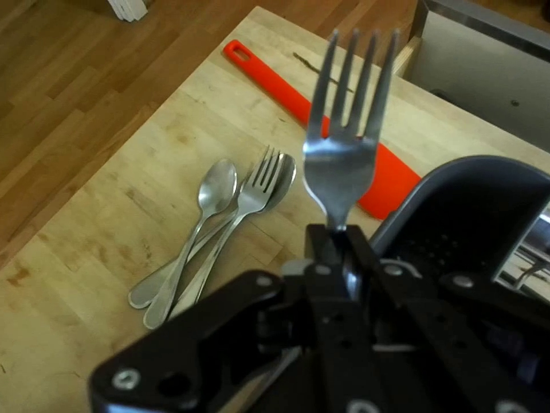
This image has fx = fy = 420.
From this vantage point, how far off is point (73, 329) in cm?
=> 36.7
Looking from the camera, how much further away is point (164, 174) than point (341, 322) in cm?
=> 32.1
What depth would a depth sensor at the camera report for the fork located at (341, 163) in cm?
=> 16.9
Give the depth of point (137, 267) relative to the camera. I need it in cm.
=> 38.3
Would you say point (306, 271) is behind point (158, 219), depth-wise, from the camera's view?
=> no
